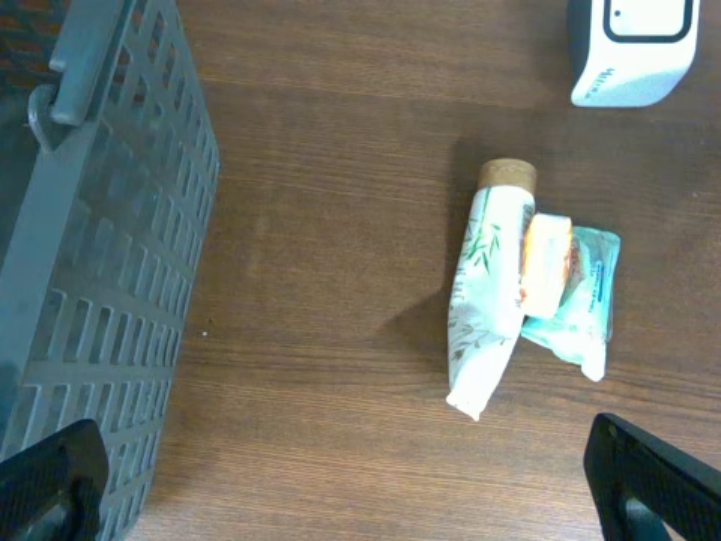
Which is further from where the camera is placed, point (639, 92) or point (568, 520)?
point (639, 92)

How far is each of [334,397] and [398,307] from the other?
0.308 ft

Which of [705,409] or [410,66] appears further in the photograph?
[410,66]

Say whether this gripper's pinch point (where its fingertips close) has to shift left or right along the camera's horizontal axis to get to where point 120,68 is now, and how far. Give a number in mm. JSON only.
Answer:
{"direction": "left", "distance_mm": 107}

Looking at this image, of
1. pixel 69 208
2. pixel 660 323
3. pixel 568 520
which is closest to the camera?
pixel 69 208

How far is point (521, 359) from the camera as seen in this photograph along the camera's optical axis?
415 millimetres

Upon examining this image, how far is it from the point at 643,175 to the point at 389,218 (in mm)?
241

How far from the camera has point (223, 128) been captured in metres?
0.462

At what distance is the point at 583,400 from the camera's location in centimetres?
40.8

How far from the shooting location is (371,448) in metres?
0.397

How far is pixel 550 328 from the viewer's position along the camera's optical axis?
1.247ft

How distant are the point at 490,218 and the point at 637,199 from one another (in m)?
0.159

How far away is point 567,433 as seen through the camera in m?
0.402

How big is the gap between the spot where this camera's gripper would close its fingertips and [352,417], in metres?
0.320

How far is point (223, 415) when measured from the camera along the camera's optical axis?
1.318ft

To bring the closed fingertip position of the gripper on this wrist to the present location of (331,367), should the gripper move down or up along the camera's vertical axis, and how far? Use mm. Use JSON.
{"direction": "down", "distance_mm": 48}

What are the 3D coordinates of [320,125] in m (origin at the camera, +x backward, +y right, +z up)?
(-0.464, -0.038, 0.138)

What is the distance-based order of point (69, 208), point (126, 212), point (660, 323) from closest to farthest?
point (69, 208) < point (126, 212) < point (660, 323)

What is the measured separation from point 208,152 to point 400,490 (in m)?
0.315

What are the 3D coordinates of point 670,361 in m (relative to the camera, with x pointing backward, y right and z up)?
(-0.416, 0.263, -0.077)

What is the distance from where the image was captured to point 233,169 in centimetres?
45.3

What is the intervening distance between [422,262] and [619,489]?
0.352m

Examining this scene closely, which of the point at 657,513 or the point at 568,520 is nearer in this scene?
the point at 657,513

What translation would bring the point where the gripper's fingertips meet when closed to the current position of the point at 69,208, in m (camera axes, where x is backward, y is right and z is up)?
(-0.076, -0.101, 0.056)

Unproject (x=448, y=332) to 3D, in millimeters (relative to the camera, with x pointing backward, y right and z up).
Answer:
(-387, 69, -49)

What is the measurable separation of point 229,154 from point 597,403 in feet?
1.286

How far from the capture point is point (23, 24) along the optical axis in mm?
368
